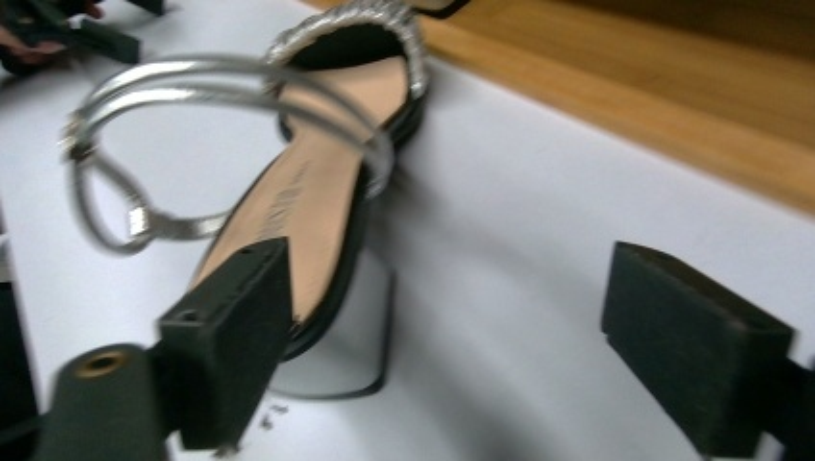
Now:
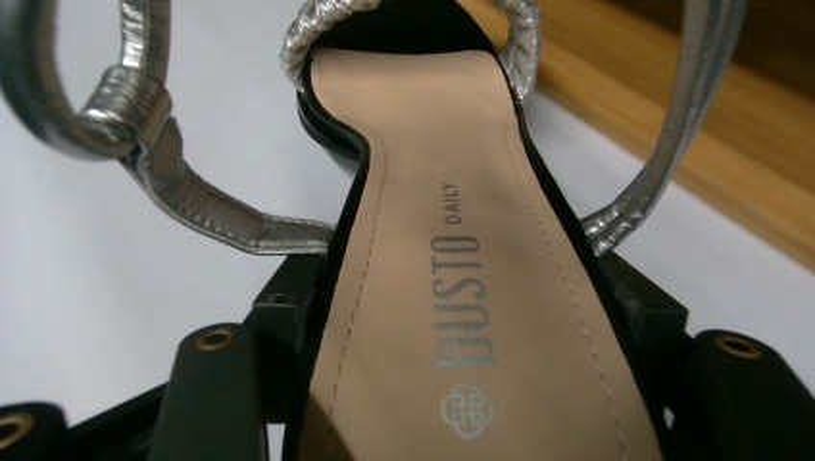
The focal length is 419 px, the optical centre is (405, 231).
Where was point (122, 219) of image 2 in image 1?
[191, 243]
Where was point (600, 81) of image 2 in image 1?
[563, 69]
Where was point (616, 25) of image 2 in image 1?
[579, 19]
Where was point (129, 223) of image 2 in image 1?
[196, 244]
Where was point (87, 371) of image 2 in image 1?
hidden
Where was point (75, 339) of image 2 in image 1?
hidden
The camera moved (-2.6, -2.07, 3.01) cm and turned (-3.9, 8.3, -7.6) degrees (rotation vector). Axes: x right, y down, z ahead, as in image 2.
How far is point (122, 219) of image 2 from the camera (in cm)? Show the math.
Same point in image 1: (191, 243)
Lens distortion: small
With the camera's turn undone = (191, 243) rotated by (3.9, -8.3, 7.6) degrees = (109, 179)
Disparity in y = 179 - 219 = -40 px
Pixels from centre = 179 - 231 = -52 px
Depth = (focal length * move down - pixels from centre * move ahead) / disparity = (419 * (-2.07) - (-52) * 3.01) / (-40) = (-867.33 - (-156.52)) / (-40) = -710.81 / (-40) = 17.8 cm
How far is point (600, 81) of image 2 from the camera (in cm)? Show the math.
Same point in image 1: (563, 69)
Lens distortion: small
With the camera's turn undone = (563, 69) rotated by (3.9, -8.3, 7.6) degrees = (521, 62)
Disparity in x = 521 - 600 = -79 px
Pixels from centre = 521 - 405 = 116 px
Depth = (focal length * move right - pixels from centre * move ahead) / disparity = (419 * (-2.6) - 116 * 3.01) / (-79) = (-1089.4 - 349.16) / (-79) = -1438.56 / (-79) = 18.2 cm
